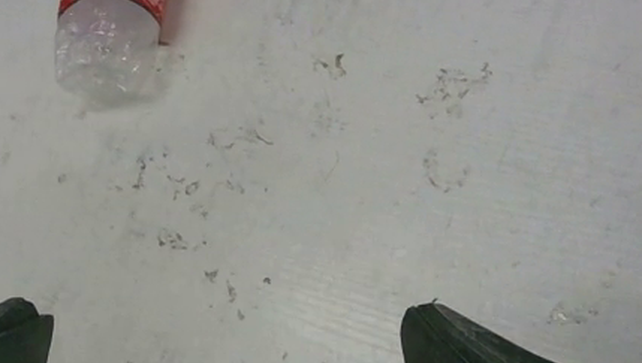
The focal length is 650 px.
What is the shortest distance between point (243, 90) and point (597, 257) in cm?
20.9

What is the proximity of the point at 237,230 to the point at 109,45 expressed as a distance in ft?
0.44

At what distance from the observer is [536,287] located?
0.30 meters

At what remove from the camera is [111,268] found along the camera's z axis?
36.7 centimetres

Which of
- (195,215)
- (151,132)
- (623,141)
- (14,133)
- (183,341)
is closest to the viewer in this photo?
(623,141)

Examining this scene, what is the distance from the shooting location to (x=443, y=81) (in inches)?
13.78

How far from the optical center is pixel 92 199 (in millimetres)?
392

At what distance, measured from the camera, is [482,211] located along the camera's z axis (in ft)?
1.04

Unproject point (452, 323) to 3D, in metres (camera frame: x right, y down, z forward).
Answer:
(0.025, 0.028, 0.128)

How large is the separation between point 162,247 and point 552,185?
204 mm

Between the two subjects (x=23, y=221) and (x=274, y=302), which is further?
(x=23, y=221)

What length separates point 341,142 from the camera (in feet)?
1.16

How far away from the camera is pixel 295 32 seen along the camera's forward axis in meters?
0.39

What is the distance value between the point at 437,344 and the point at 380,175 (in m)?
0.21

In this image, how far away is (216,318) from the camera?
0.33 metres

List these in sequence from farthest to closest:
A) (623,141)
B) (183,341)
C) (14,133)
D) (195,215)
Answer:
(14,133) → (195,215) → (183,341) → (623,141)

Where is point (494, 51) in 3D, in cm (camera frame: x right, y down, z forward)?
(8.6, -6.5, 34.8)

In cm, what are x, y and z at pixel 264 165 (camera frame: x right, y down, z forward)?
(-3.2, -0.9, 36.3)

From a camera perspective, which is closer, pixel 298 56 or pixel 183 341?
pixel 183 341

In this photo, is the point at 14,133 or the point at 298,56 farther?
the point at 14,133

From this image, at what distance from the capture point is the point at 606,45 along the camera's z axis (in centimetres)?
33.1

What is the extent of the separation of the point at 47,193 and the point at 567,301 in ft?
1.01

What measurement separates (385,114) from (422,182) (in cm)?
4.5
